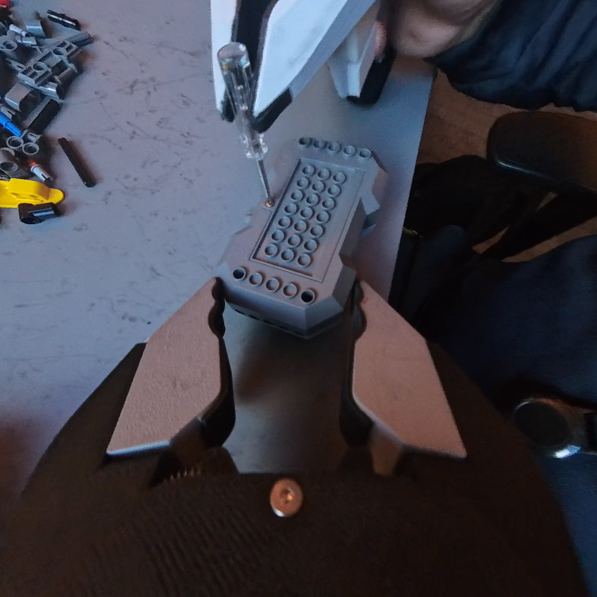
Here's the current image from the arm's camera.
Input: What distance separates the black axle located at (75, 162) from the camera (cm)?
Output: 14.7
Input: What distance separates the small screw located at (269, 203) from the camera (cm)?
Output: 13.4
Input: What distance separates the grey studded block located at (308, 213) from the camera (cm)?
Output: 13.3
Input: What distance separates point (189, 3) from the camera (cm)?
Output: 19.6
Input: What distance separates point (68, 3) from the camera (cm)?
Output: 17.5
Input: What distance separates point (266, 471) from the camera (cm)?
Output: 13.5
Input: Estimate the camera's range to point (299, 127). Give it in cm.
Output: 19.1
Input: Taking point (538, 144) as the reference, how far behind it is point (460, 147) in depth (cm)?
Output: 86.5
